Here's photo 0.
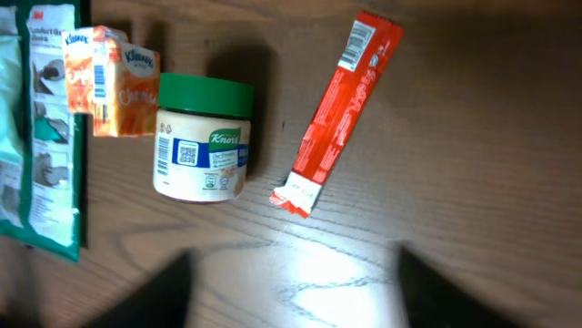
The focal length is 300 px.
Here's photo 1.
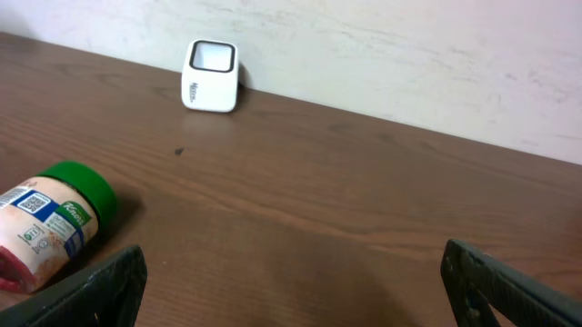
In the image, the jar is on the left.
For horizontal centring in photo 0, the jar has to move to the right.
